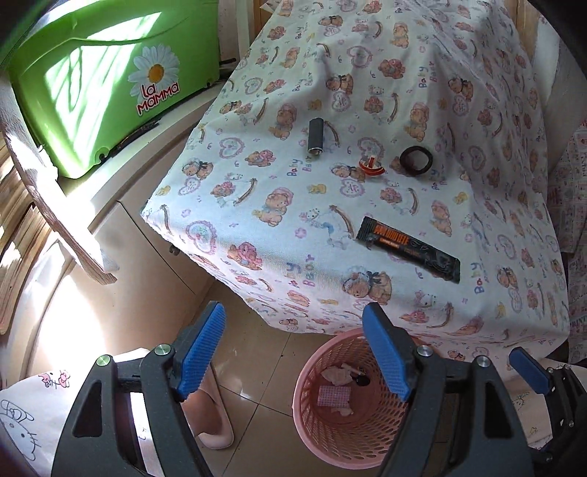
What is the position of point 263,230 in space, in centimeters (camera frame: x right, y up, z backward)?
(-2.3, 1.2, -18.2)

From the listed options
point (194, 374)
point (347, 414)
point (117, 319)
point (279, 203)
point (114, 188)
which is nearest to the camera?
point (194, 374)

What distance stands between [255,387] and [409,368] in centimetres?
51.4

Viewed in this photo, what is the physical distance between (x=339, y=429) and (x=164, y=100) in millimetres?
756

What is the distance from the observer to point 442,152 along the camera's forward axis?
0.21 metres

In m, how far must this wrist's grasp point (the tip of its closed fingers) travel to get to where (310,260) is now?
0.04

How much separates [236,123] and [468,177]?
302 millimetres

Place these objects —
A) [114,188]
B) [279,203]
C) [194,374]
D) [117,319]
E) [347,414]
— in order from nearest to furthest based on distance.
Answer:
1. [194,374]
2. [279,203]
3. [114,188]
4. [117,319]
5. [347,414]

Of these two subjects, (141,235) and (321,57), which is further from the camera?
(141,235)

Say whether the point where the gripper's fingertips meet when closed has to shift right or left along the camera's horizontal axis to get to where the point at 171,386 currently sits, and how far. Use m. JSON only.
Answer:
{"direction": "left", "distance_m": 0.039}

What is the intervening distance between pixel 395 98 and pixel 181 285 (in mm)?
516

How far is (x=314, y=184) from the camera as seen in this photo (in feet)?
0.71

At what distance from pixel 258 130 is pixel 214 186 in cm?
9.7

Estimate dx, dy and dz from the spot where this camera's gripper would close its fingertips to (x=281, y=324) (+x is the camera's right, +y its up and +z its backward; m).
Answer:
(-0.022, -0.126, -0.307)

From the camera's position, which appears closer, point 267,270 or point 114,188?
point 267,270

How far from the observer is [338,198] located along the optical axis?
0.20 m

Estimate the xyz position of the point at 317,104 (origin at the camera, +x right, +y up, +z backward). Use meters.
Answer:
(0.031, 0.175, -0.242)

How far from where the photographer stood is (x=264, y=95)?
256 millimetres

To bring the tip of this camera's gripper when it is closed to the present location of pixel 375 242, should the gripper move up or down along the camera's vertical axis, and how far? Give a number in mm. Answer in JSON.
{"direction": "up", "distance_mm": 37}

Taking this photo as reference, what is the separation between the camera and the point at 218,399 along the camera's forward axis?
419mm

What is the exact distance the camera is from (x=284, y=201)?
203 millimetres

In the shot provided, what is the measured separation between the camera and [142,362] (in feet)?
0.20

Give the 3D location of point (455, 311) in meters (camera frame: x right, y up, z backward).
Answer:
(0.131, -0.053, -0.140)

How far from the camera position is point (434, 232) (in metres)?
0.18

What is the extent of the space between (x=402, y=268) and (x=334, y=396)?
414 mm

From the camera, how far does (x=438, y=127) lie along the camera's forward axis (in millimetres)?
197

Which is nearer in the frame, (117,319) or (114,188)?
(114,188)
